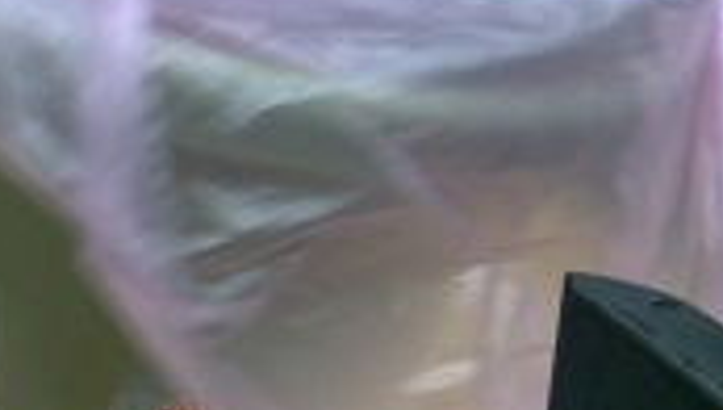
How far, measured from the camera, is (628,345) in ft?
0.30

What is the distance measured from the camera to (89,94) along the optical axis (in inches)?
4.92

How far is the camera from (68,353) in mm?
166

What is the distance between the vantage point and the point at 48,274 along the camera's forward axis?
0.15 metres

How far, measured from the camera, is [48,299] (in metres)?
0.16

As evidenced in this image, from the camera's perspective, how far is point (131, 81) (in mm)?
126

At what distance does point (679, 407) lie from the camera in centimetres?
8.5

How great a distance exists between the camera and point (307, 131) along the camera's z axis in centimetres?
13.5

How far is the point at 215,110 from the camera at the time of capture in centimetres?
13.0
